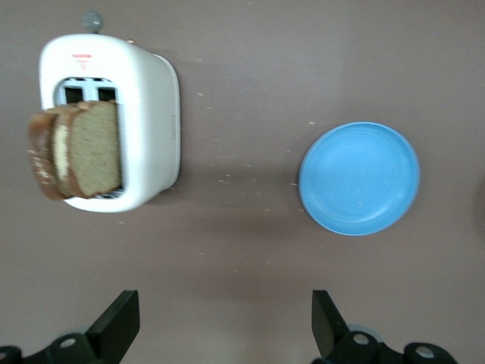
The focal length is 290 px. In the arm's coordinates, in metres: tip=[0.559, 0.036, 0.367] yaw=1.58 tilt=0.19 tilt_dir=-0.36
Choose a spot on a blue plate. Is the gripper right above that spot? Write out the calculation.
Blue plate: at (359, 172)
Going straight down, the gripper lands at: (253, 165)
Offset right in the image ~ 0.186 m
Offset up in the image ~ -0.013 m
Image right, in the arm's axes = (cos(yaw), sin(yaw)) = (cos(1.58), sin(1.58)) = (-0.009, 1.000)
Image up, in the arm's axes = (-sin(yaw), cos(yaw)) = (-1.000, -0.009)
Move = offset right * image right + offset up * image up = 0.186 * (-0.009, 1.000) + (-0.013) * (-1.000, -0.009) = (0.011, 0.186) m
Goal = tip + move = (0.559, 0.036) + (0.011, 0.186) = (0.570, 0.222) m
Distance to move = sqrt(0.011**2 + 0.186**2) = 0.186 m
Lined up (within 0.02 m)? 0.186 >= 0.02, so no
